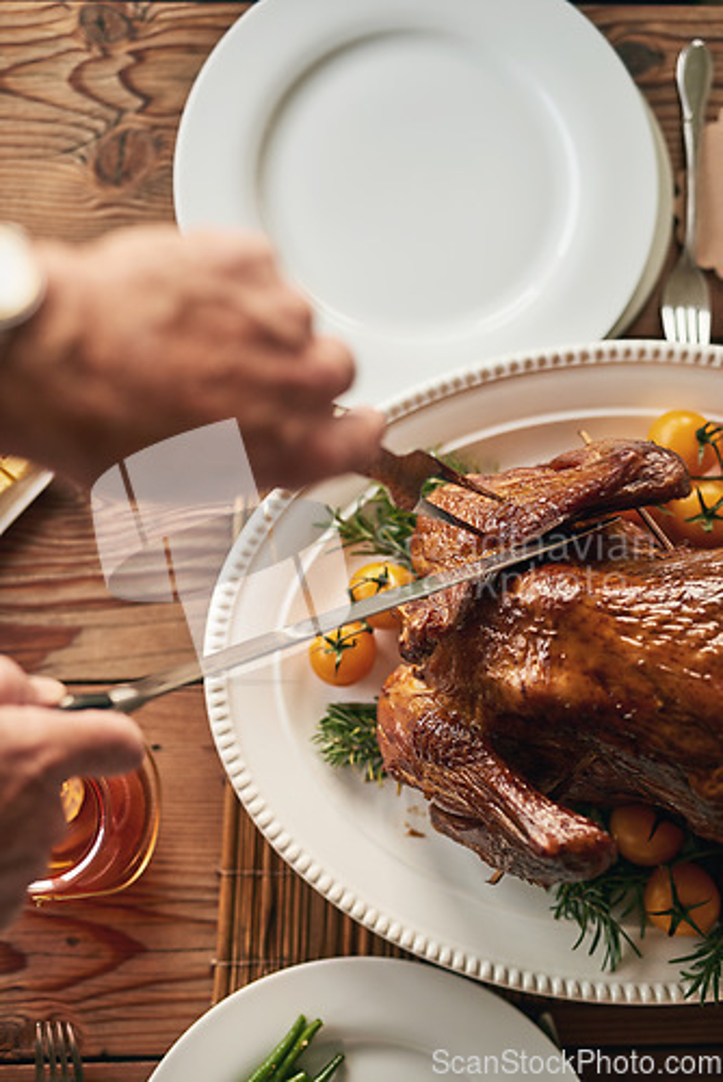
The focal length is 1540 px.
For the silver knife versus the silver fork at x=687, y=271, closer to the camera is the silver knife.
To fit around the orange cherry tomato at x=646, y=836, the fingers should spread 4.2 cm.
From one end to the other, the glass of beer is roughly 10.0 cm.
The longest visible dimension of the silver fork at x=687, y=271 is 18.4 cm.
